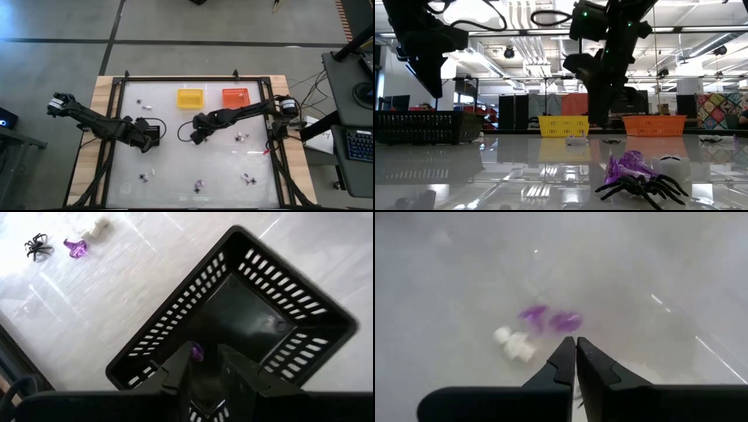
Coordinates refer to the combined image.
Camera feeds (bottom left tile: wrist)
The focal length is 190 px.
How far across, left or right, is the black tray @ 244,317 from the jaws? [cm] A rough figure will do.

right: 5

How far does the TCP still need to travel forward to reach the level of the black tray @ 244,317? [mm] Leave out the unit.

78

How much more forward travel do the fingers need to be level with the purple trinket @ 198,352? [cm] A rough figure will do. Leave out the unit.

7

